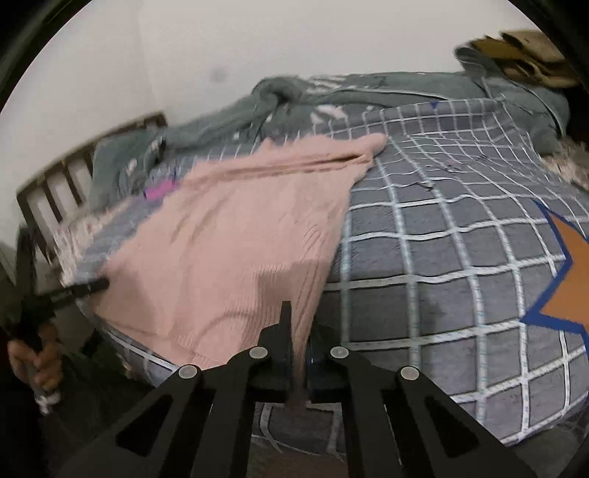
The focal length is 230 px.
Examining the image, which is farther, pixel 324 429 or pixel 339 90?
pixel 339 90

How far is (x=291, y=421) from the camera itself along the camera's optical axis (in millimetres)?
104

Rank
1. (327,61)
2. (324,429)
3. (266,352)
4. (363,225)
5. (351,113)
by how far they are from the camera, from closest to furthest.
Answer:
1. (266,352)
2. (324,429)
3. (363,225)
4. (351,113)
5. (327,61)

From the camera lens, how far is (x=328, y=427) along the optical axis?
0.097 metres

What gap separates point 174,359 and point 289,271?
0.386 ft

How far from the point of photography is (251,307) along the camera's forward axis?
13.9 centimetres

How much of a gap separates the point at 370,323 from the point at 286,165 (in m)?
0.265

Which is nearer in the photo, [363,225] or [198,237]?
[363,225]

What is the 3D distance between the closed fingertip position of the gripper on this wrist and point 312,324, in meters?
0.031

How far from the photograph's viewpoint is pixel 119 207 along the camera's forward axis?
1.921 feet

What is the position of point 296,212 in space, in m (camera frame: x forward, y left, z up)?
(0.202, 0.002, 0.034)

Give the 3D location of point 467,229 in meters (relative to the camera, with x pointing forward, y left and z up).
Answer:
(0.135, -0.126, 0.016)

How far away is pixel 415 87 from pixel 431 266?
0.540 m

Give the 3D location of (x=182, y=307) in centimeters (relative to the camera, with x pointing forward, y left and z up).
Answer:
(16.7, 9.7, -4.7)

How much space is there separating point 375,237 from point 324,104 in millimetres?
504

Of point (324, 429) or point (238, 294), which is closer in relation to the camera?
point (324, 429)

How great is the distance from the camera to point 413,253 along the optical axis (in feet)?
0.465

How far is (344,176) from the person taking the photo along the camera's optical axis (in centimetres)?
25.0

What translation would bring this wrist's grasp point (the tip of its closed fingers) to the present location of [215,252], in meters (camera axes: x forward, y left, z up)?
(0.061, 0.074, 0.035)

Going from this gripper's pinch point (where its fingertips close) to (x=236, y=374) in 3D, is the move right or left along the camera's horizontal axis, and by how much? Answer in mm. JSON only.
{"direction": "left", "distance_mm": 21}

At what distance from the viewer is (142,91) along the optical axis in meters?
0.844

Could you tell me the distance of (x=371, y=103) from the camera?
0.456 m

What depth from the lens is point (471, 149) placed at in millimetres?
296

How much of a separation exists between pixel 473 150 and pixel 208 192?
0.460 m

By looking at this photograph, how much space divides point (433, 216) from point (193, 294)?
0.204 m

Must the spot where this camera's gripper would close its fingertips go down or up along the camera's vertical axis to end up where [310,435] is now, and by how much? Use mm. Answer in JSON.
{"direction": "down", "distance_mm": 69}

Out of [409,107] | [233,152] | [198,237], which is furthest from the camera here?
[233,152]
